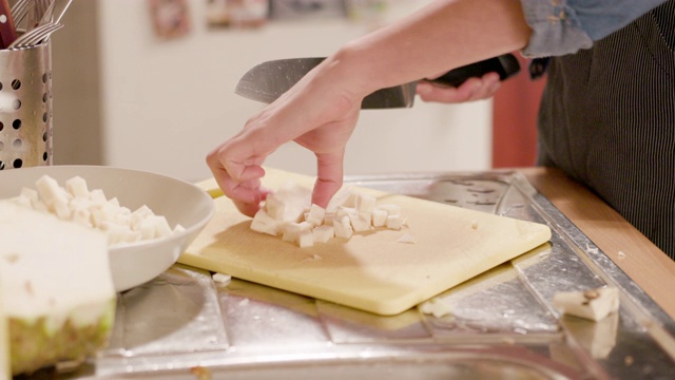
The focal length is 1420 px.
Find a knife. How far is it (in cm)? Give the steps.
Position in the image: (384, 98)
Edges: (236, 86), (519, 69)
Span in pixels = sqrt((519 - 236)^2 + (86 - 69)^2) = 284 px
Physical span: about 29.5 cm
Distance from the camera = focal length * physical span / span in pixels = 1420 * 29.5 / 284 = 147.5 cm
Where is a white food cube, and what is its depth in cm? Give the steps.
Position in the image: (587, 303)
Edges: (553, 304), (618, 302)
Span in pixels = sqrt((618 - 553)^2 + (304 - 302)^2) = 65 px
Physical span: about 5.3 cm
Distance from the camera = focal length * physical span / span in pixels = 1420 * 5.3 / 65 = 115.8 cm
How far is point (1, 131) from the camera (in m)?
1.259
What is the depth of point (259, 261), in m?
1.252
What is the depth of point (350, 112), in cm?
127.7
